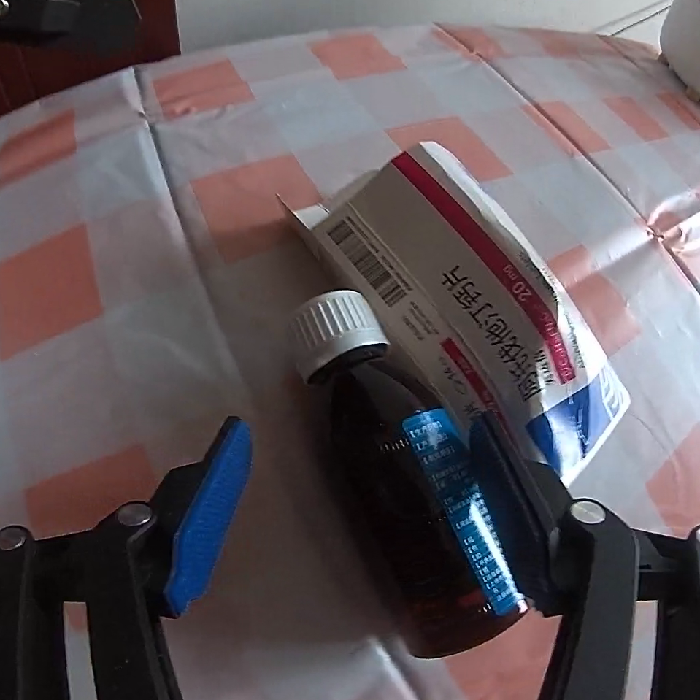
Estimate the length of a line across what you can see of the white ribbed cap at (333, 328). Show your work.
Actual span: about 2.9 cm
Opposite edges: (292, 347), (372, 311)
Span in the image = sqrt((372 - 292)^2 + (347 - 311)^2) = 88 px
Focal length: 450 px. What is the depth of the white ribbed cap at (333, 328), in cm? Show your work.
Distance from the camera = focal length * actual span / span in the image = 450 * 2.9 / 88 = 14.8 cm
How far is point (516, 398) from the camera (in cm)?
13.0
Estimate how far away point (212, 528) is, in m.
0.086
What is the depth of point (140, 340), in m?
0.168
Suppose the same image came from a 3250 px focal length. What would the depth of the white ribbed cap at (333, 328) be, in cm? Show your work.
Distance from the camera = focal length * actual span / span in the image = 3250 * 2.9 / 88 = 107.1 cm
